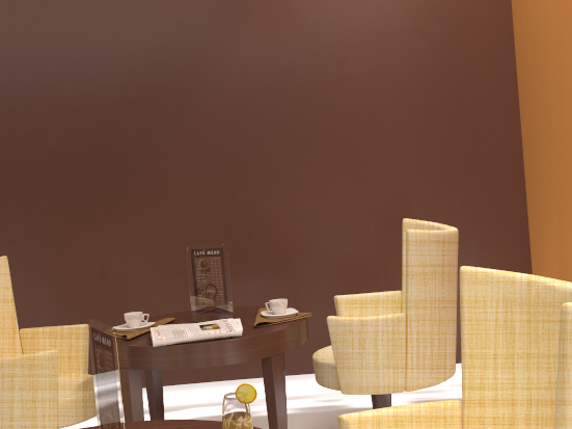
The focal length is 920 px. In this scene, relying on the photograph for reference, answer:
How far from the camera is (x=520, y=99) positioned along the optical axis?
5161mm

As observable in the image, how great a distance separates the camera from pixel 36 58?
5.23 meters

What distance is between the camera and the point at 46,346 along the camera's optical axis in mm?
4200

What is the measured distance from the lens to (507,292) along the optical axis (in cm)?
231

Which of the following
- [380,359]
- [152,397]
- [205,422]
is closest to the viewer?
[205,422]

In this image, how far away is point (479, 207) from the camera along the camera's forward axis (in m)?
5.27

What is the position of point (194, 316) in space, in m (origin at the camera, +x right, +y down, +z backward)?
(-0.40, 0.44, -3.98)

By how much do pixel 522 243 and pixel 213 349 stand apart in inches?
95.8

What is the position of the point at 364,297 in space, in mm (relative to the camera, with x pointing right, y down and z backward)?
(376, 396, -4411)

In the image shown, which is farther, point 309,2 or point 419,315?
point 309,2

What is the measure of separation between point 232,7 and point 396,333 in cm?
237

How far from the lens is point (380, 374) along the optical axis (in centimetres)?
378

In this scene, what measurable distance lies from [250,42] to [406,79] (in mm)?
916

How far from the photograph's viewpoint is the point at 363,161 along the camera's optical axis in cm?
529

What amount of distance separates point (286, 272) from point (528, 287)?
3.14 meters

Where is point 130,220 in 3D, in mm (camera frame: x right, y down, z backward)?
(-902, 36, -5311)

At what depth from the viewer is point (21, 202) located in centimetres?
525

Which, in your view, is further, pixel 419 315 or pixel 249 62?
pixel 249 62

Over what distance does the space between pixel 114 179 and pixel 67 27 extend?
35.7 inches

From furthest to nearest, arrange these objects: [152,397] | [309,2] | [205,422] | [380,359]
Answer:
1. [309,2]
2. [152,397]
3. [380,359]
4. [205,422]

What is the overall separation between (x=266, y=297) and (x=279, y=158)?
2.66ft

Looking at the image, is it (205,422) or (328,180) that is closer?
(205,422)

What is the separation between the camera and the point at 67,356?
419cm
